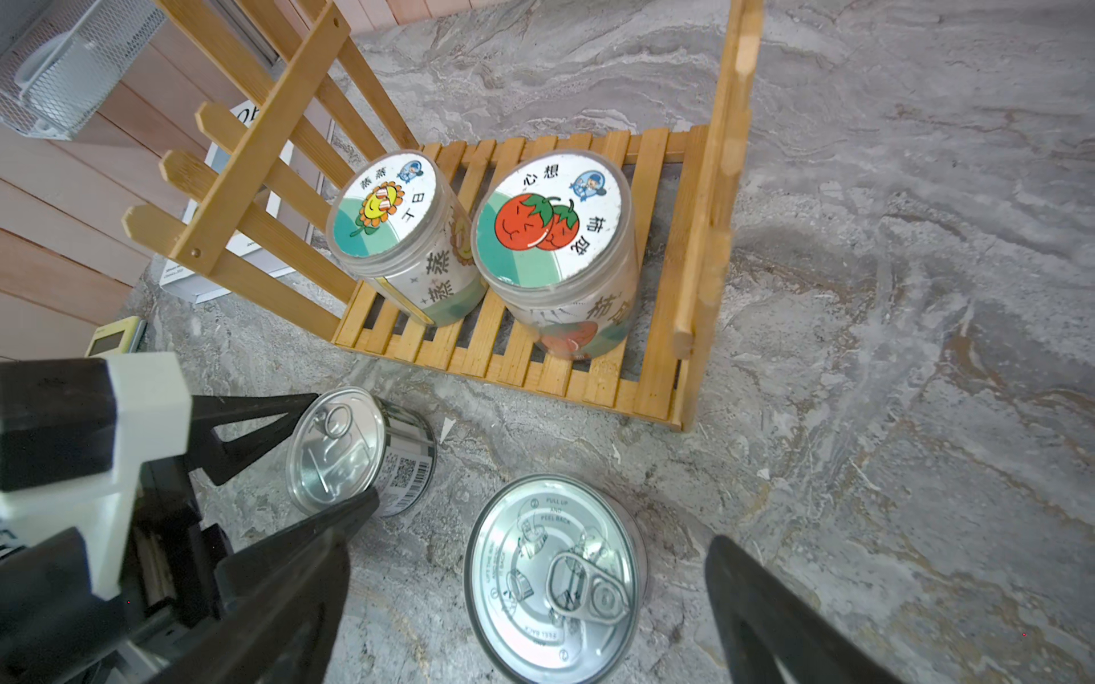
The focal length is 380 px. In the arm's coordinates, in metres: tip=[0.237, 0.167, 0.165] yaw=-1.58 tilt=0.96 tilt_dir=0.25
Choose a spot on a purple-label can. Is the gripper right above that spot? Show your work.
Purple-label can: pixel (555, 580)
Going straight down, the gripper lands at: (589, 548)
Error right in the image ≈ -0.015 m
Error up in the image ≈ -0.012 m
Image right, in the arm's axes = (cos(yaw), sin(yaw)) = (cos(-1.58), sin(-1.58)) = (-0.009, -1.000)
Image up, in the arm's axes = (-sin(yaw), cos(yaw)) = (1.000, -0.009)
Move = error right × image right + error up × image up = -0.015 × (-0.009, -1.000) + (-0.012) × (1.000, -0.009) = (-0.012, 0.015) m
Goal = tip + move = (0.237, 0.167) + (-0.012, 0.015) = (0.225, 0.182) m
Distance to move = √((-0.012)² + 0.015²) = 0.019 m
Lined up (within 0.02 m)? 0.019 < 0.02, so yes
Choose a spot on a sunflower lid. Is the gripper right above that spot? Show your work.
Sunflower lid: pixel (383, 207)
Going straight down, the gripper lands at: (589, 548)
Error right in the image ≈ -0.111 m
Error up in the image ≈ 0.173 m
Image right, in the arm's axes = (cos(yaw), sin(yaw)) = (cos(-1.58), sin(-1.58)) = (-0.009, -1.000)
Image up, in the arm's axes = (-sin(yaw), cos(yaw)) = (1.000, -0.009)
Move = error right × image right + error up × image up = -0.111 × (-0.009, -1.000) + 0.173 × (1.000, -0.009) = (0.174, 0.109) m
Goal = tip + move = (0.237, 0.167) + (0.174, 0.109) = (0.411, 0.276) m
Distance to move = √(0.174² + 0.109²) = 0.205 m
Lined up (within 0.02 m)? 0.205 ≥ 0.02, so no
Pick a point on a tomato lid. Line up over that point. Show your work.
Tomato lid: pixel (555, 224)
Going straight down, the gripper lands at: (589, 548)
Error right in the image ≈ -0.002 m
Error up in the image ≈ 0.133 m
Image right, in the arm's axes = (cos(yaw), sin(yaw)) = (cos(-1.58), sin(-1.58)) = (-0.009, -1.000)
Image up, in the arm's axes = (-sin(yaw), cos(yaw)) = (1.000, -0.009)
Move = error right × image right + error up × image up = -0.002 × (-0.009, -1.000) + 0.133 × (1.000, -0.009) = (0.133, 0.001) m
Goal = tip + move = (0.237, 0.167) + (0.133, 0.001) = (0.370, 0.168) m
Distance to move = √(0.133² + 0.001²) = 0.133 m
Lined up before moving (within 0.02 m)? 0.133 ≥ 0.02, so no
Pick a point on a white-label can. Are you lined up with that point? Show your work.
White-label can: pixel (332, 450)
Going straight down, the gripper lands at: (589, 548)
Error right in the image ≈ -0.166 m
Error up in the image ≈ 0.048 m
Image right, in the arm's axes = (cos(yaw), sin(yaw)) = (cos(-1.58), sin(-1.58)) = (-0.009, -1.000)
Image up, in the arm's axes = (-sin(yaw), cos(yaw)) = (1.000, -0.009)
Move = error right × image right + error up × image up = -0.166 × (-0.009, -1.000) + 0.048 × (1.000, -0.009) = (0.049, 0.166) m
Goal = tip + move = (0.237, 0.167) + (0.049, 0.166) = (0.286, 0.333) m
Distance to move = √(0.049² + 0.166²) = 0.173 m
Lined up (within 0.02 m)? 0.173 ≥ 0.02, so no
